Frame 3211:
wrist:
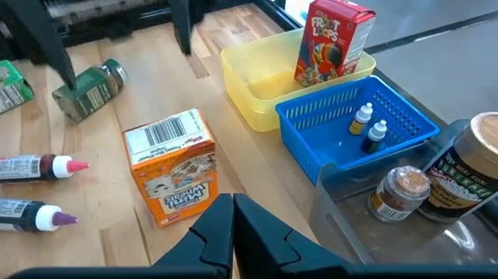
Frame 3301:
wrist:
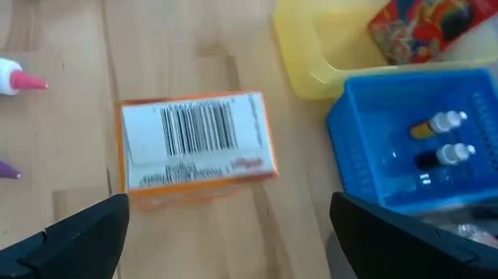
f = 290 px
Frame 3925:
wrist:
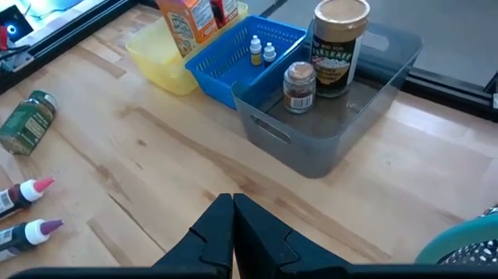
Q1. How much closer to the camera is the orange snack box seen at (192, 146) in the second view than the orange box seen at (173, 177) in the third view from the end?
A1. 5.0 in

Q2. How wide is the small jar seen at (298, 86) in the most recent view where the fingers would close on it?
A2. Approximately 1.5 in

